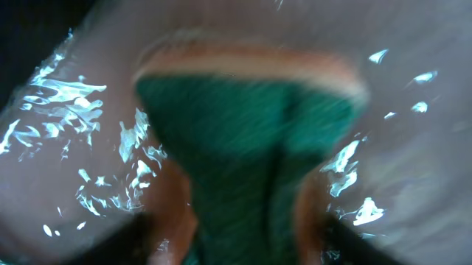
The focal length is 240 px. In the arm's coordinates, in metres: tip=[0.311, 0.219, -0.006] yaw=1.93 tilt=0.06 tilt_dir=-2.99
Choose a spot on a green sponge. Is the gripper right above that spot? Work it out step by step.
Green sponge: pixel (248, 131)
Spot straight below the gripper: (234, 217)
Offset right in the image ≈ 0.004 m
Offset up in the image ≈ 0.037 m
Image right, in the arm's axes = (cos(yaw), sin(yaw)) = (cos(1.93), sin(1.93)) = (-0.352, 0.936)
Image up, in the arm's axes = (-sin(yaw), cos(yaw)) = (-0.936, -0.352)
Move = offset right × image right + offset up × image up = 0.004 × (-0.352, 0.936) + 0.037 × (-0.936, -0.352) = (-0.036, -0.009) m
Goal = tip + move = (0.311, 0.219) + (-0.036, -0.009) = (0.275, 0.210) m
Distance to move = √((-0.036)² + (-0.009)²) = 0.037 m
Lined up (within 0.02 m)? 0.037 ≥ 0.02, so no
